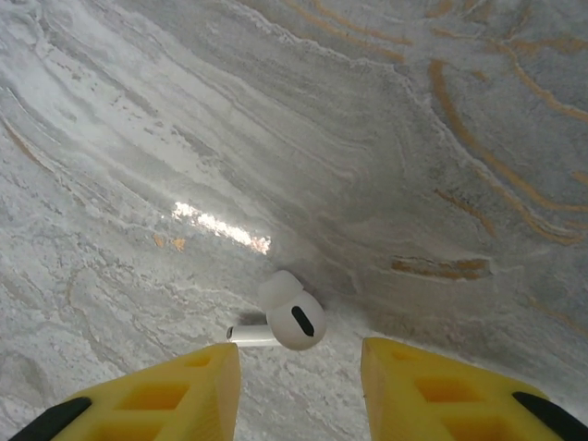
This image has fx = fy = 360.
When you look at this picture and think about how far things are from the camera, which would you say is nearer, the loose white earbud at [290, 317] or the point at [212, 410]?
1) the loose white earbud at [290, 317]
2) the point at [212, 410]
2
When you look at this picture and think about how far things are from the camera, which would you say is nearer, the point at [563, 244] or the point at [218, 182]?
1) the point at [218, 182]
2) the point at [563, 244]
2
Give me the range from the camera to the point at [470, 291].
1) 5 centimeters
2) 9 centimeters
2
